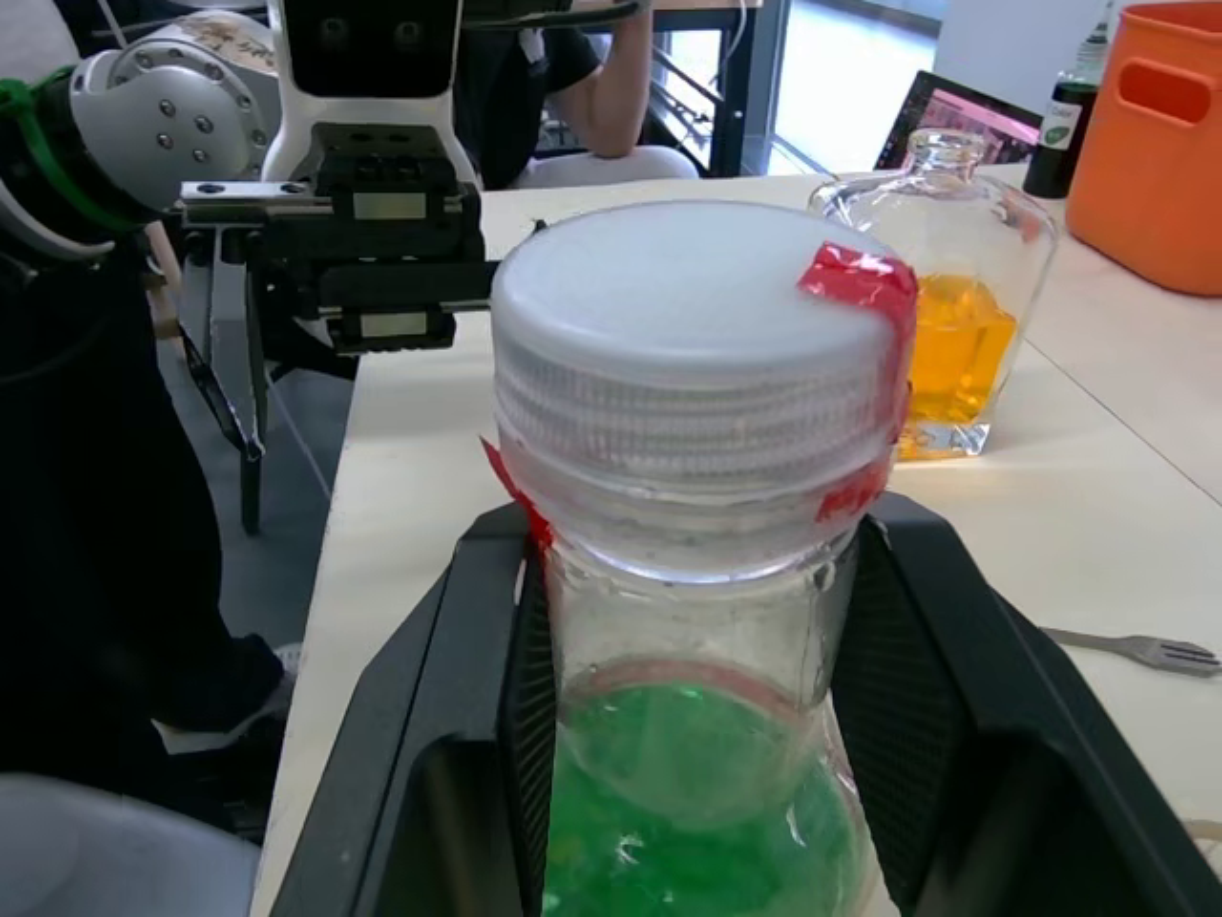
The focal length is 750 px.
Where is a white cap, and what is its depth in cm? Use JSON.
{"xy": [673, 373], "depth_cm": 5.7}
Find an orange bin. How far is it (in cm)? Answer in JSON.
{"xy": [1156, 75], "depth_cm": 47.4}
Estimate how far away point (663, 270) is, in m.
0.068
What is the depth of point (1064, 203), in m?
0.623
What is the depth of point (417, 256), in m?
0.198
